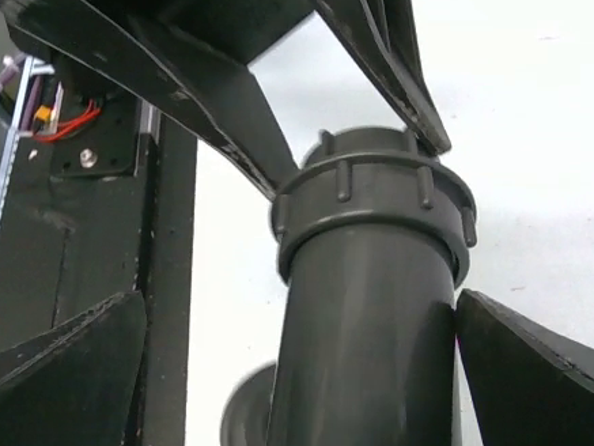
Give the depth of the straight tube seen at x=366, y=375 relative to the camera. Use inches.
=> About 5.0 in
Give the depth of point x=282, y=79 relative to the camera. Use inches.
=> About 18.7 in
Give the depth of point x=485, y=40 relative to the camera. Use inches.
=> About 18.7 in
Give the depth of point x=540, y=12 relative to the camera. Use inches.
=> About 19.1 in
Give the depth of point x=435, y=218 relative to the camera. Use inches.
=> About 6.1 in
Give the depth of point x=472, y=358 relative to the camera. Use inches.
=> About 5.3 in
